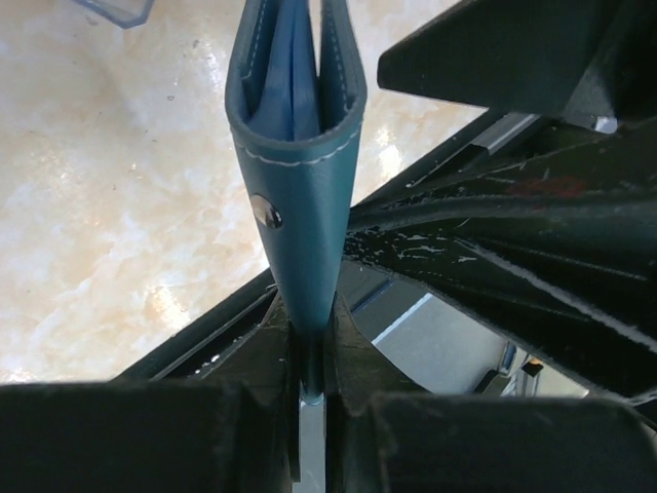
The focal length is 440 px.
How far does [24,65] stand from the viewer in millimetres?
173

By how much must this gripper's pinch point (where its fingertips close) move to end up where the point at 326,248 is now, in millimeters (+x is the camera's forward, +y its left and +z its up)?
(-68, -5, 19)

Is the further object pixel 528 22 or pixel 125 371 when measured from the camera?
pixel 125 371

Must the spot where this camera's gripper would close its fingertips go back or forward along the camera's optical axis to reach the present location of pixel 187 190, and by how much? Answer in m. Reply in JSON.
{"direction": "forward", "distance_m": 0.095}

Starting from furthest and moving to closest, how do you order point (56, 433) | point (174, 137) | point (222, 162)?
1. point (222, 162)
2. point (174, 137)
3. point (56, 433)

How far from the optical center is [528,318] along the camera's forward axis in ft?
0.371

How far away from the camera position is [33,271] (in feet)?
0.696

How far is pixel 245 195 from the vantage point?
10.67 inches

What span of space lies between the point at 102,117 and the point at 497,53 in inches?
6.65

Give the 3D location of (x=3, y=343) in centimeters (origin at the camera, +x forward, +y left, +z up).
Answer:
(21.9, 16.7, -5.0)

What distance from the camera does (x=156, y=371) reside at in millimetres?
294

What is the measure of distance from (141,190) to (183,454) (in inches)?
8.44

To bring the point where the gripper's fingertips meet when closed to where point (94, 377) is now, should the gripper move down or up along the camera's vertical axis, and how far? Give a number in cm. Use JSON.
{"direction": "down", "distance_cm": 6.0}

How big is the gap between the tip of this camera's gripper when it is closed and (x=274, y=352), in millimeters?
59

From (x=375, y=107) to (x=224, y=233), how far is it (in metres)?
0.133

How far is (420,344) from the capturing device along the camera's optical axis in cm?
50.1

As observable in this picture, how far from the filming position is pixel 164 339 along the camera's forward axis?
28.4cm

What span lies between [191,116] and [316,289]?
17.1 cm

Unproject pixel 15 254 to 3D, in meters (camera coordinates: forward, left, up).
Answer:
(0.203, 0.149, -0.004)

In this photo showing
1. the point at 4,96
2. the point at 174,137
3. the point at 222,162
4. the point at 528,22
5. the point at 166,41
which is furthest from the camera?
the point at 222,162

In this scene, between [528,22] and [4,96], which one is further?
[4,96]

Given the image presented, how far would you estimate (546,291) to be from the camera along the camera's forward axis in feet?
0.352

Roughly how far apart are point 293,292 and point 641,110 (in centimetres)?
12.6

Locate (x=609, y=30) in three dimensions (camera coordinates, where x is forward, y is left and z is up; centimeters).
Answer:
(12.6, -7.9, 6.1)

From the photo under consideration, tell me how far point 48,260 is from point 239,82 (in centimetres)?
19.3

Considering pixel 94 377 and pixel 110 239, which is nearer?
pixel 110 239

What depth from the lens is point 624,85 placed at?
139 millimetres
